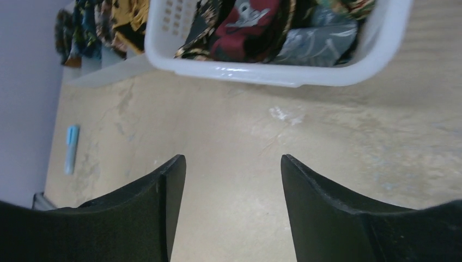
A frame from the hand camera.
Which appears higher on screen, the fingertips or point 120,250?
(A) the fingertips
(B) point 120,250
A
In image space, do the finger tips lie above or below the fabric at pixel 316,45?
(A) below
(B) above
A
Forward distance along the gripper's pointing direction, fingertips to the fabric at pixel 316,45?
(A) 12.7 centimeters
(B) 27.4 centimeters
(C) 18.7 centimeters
A
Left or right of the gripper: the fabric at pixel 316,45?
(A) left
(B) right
B
